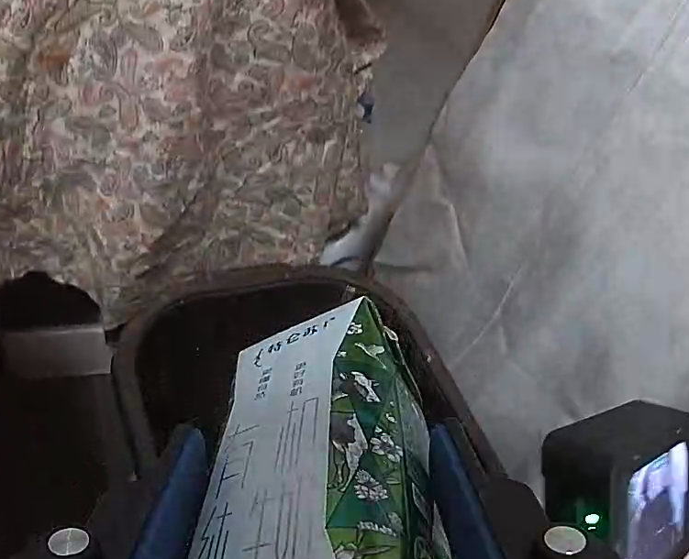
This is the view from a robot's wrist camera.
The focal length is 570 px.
Estimate the depth separation of the dark bin at (171, 336) relative to the green-and-white milk carton at (317, 556). Measure in millimeters. 275
How far is it from the dark bin at (171, 336) over to the green-and-white milk carton at (317, 556)? Measure in millimeters. 296
Quick one: depth of point (31, 254)? Measure in millimeters. 568
Tell me: point (50, 322) or point (658, 180), which is nearer the camera? point (658, 180)
Give the depth of point (605, 477) relative to the camera. Measure in millimeters. 139
What's the range from the camera to point (586, 339)? Measure in millimeters. 325
